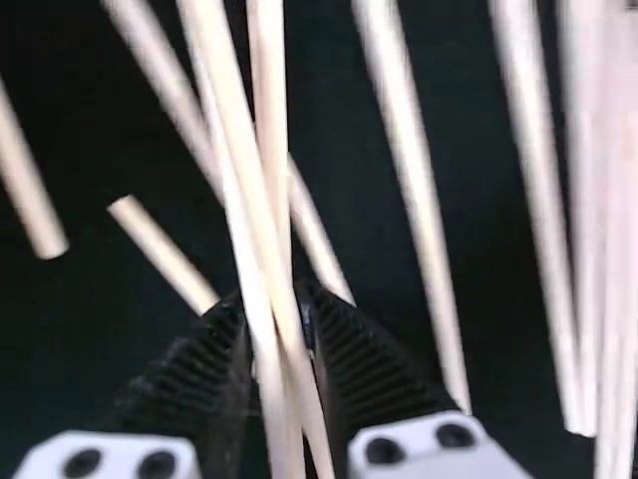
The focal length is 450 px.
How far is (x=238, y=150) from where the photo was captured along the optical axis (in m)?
0.108

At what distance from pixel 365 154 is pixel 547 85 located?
5.2 centimetres

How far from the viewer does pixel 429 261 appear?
0.133 meters

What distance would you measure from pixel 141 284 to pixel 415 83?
91 mm

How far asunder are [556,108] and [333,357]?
0.090 metres

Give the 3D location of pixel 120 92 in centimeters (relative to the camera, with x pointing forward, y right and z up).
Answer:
(11.0, -4.7, 3.5)

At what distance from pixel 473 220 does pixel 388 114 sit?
0.040 meters

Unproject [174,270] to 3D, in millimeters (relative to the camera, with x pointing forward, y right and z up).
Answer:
(125, -38, -10)

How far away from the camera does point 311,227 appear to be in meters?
0.126

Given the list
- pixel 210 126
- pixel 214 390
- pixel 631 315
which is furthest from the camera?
pixel 631 315

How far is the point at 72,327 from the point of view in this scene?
127mm

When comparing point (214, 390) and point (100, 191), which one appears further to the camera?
point (100, 191)

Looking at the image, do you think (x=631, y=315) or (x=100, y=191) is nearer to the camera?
(x=100, y=191)

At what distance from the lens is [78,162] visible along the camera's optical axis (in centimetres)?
11.4

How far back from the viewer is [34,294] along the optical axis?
0.402 feet

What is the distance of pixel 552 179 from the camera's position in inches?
5.10

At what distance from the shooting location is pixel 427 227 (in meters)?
0.129
